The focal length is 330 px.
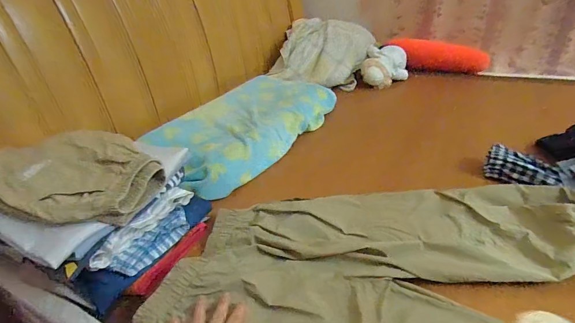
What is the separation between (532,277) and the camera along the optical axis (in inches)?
18.42

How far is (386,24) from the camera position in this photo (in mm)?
1451

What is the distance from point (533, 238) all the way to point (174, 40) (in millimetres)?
962

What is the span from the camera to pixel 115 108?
0.818 meters

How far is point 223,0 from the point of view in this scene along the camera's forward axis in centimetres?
110.4

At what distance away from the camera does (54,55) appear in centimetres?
69.9

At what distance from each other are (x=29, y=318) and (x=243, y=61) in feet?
3.217

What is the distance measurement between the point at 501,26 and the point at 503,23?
1.2cm

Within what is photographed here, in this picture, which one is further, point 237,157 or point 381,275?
point 237,157

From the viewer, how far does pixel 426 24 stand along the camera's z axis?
1368mm

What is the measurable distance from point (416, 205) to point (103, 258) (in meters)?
0.550

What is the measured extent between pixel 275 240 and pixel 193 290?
0.153 meters

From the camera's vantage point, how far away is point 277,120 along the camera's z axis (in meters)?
0.881

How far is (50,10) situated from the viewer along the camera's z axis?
2.258 ft

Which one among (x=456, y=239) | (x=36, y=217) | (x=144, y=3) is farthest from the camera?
(x=144, y=3)

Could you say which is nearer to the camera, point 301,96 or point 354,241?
point 354,241

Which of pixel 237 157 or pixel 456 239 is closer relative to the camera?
pixel 456 239

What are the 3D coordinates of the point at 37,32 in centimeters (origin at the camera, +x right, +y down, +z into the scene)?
(-50.9, -26.3, 67.1)

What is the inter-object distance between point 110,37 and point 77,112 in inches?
8.02

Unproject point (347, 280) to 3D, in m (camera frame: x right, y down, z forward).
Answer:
(0.090, 0.176, 0.489)

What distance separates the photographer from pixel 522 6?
119.5 cm

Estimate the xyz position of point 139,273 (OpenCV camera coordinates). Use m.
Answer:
(-0.231, 0.175, 0.513)

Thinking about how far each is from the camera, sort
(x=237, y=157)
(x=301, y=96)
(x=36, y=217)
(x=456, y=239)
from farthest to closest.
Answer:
(x=301, y=96) > (x=237, y=157) > (x=456, y=239) > (x=36, y=217)
